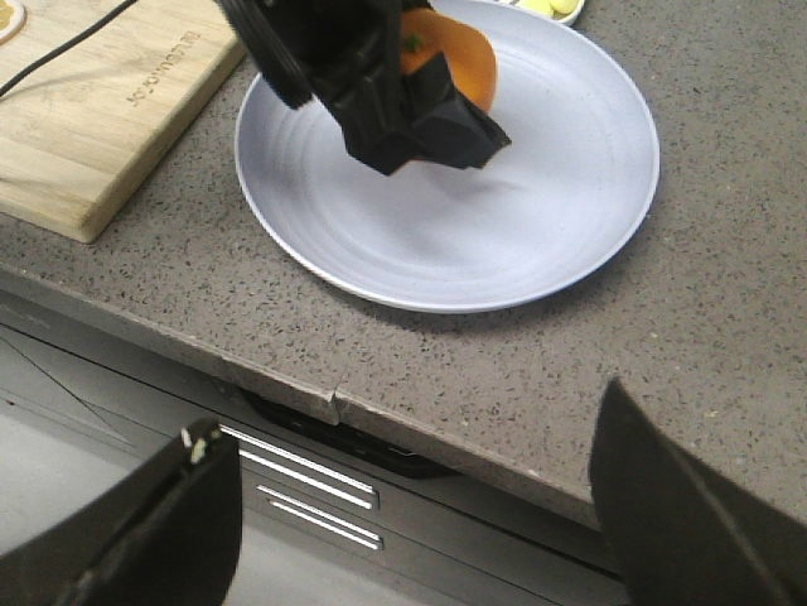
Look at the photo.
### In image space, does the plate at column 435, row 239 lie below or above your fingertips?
In the image, the plate at column 435, row 239 is above the fingertips.

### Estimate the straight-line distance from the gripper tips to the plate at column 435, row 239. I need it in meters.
I estimate 0.225 m.

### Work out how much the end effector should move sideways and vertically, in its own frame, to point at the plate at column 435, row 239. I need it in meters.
Move the gripper 0.015 m to the right and 0.021 m down.

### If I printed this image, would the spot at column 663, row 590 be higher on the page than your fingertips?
No.

